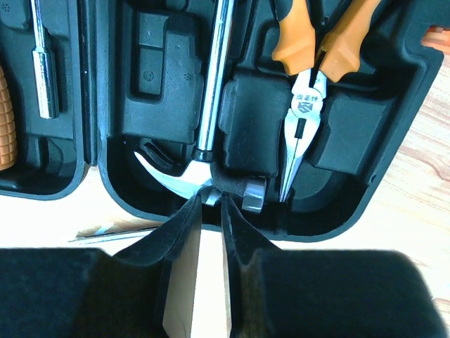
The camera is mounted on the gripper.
To keep a tool well away from the hammer at 202,177, on which side of the orange-handled pliers at 338,54 should it wait, right or left in the image?
Right
If you number the objects in this photo along a horizontal line so that the hammer at 202,177 gets a larger number than the orange-handled pliers at 338,54, do you start counting from the left or right?
Right
Plotting raw top-origin pixel (x, y) centers on a standard y-up chart, which point sits nearer the chart's top, the hammer at 202,177 or the orange-handled pliers at 338,54?
The hammer
If the tool case at 131,56 were shoved to the left across the picture, would it head toward the middle or the edge?
The edge
